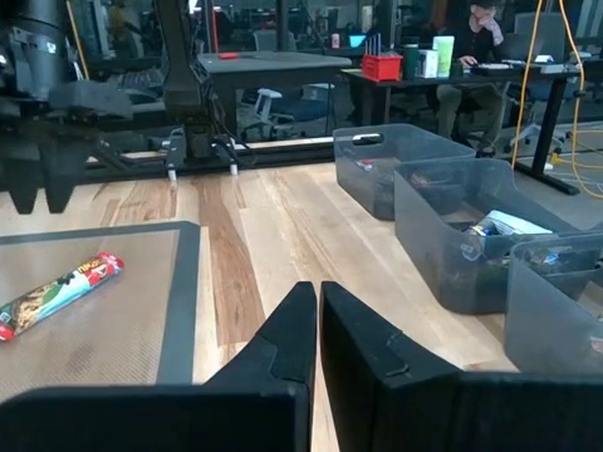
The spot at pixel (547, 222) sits 41.9 cm from the camera.
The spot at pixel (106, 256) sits 41.5 cm from the camera.
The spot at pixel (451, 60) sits 262.0 cm from the camera.
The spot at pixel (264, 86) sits 112.0 cm from the camera.
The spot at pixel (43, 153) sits 32.6 cm from the camera.
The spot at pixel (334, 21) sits 327.1 cm from the camera.
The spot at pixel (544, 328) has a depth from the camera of 27.5 cm.
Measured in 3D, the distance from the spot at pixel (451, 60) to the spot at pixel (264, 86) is 194.2 cm.
